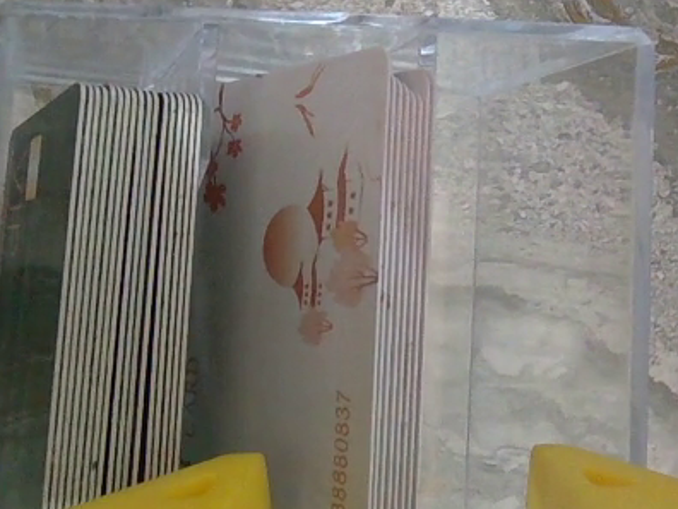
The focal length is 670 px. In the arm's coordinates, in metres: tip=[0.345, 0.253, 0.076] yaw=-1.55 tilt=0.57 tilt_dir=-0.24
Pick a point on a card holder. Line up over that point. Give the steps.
Card holder: pixel (553, 245)
Where the gripper would land: (400, 482)
Error right in the image: about 0.049 m
Error up in the image: about 0.038 m
Image right, in the arm's axes = (cos(yaw), sin(yaw)) = (cos(-1.55), sin(-1.55)) = (0.021, -1.000)
Image up, in the arm's axes = (-sin(yaw), cos(yaw)) = (1.000, 0.021)
Move = error right * image right + error up * image up = 0.049 * (0.021, -1.000) + 0.038 * (1.000, 0.021) = (0.039, -0.048) m
New position = tip + move = (0.345, 0.253) + (0.039, -0.048) = (0.384, 0.205) m
Length of the move = sqrt(0.039^2 + (-0.048)^2) = 0.062 m
Lined up before the move (within 0.02 m)? 0.062 >= 0.02, so no
